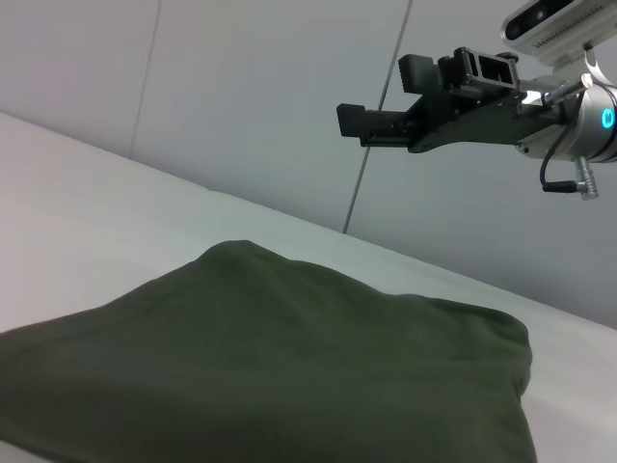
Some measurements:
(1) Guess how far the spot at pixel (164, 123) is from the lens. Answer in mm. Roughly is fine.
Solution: 957
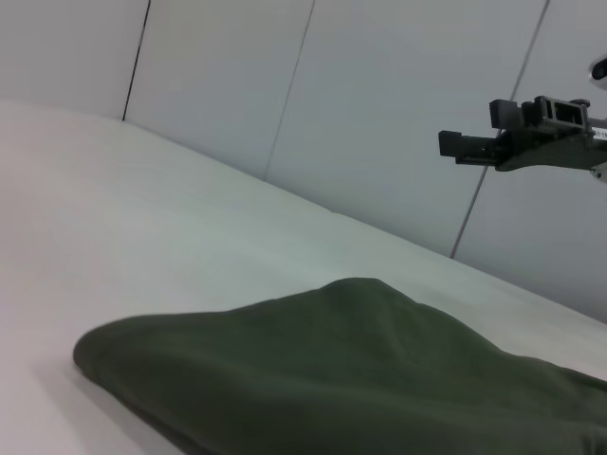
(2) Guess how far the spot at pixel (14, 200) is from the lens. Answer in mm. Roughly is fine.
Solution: 527
